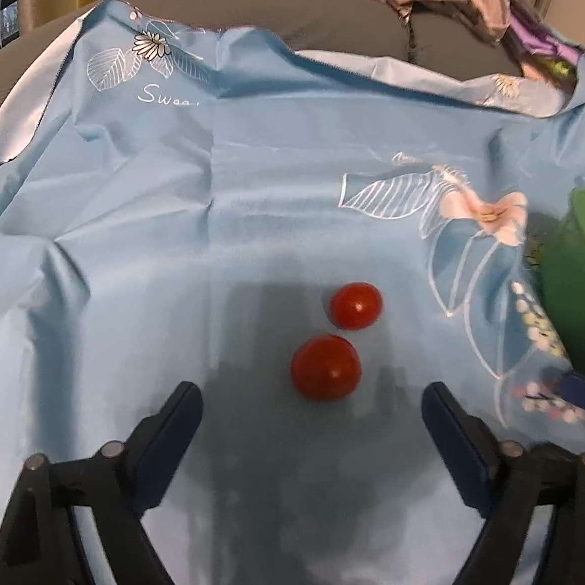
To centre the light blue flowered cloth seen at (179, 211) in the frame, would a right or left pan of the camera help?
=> Left
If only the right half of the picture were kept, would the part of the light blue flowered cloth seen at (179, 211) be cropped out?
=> Yes
